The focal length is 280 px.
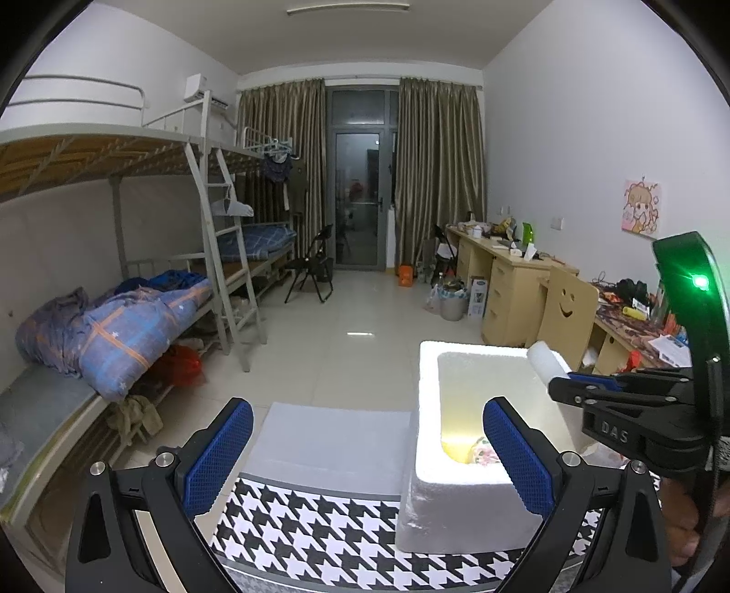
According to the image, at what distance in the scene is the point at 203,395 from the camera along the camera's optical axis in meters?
1.458

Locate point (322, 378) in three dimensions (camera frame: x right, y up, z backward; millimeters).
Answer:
(-278, -380, -1710)

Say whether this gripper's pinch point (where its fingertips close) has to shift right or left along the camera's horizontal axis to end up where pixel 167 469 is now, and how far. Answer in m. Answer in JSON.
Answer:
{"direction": "left", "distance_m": 0.059}

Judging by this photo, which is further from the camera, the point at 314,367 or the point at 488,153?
the point at 488,153

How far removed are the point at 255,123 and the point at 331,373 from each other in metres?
3.485

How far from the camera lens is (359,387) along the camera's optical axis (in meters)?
1.649

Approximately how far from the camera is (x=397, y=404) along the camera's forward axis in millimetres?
1516

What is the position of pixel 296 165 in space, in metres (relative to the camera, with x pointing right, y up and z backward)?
(-0.848, 1.810, -2.927)

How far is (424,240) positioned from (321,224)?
135.8 cm

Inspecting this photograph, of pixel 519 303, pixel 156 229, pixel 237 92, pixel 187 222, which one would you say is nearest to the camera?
pixel 519 303

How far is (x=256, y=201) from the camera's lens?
3.369 meters

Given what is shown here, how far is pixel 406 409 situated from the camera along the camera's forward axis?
4.840 ft

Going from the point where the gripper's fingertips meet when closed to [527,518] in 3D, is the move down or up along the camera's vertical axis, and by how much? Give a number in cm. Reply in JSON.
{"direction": "down", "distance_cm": 13.4}

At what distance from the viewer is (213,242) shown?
1378 millimetres

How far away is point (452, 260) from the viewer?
291.2 cm

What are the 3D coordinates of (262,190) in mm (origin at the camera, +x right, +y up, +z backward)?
(-1412, 1705, -3305)

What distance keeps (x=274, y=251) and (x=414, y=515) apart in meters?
3.094

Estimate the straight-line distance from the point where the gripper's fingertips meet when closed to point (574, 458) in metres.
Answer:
0.095

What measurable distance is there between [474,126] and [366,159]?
1549 mm

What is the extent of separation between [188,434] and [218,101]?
352.6 centimetres

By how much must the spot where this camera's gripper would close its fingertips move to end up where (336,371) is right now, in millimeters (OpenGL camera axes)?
(-198, -316, -1660)

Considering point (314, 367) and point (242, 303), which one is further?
point (242, 303)

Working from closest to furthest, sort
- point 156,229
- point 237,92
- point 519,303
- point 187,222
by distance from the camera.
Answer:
point 519,303
point 156,229
point 187,222
point 237,92

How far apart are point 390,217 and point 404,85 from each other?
1.902 metres

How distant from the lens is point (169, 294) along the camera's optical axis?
1.289 m

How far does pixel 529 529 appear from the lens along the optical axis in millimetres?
172

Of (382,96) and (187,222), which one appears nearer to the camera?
(187,222)
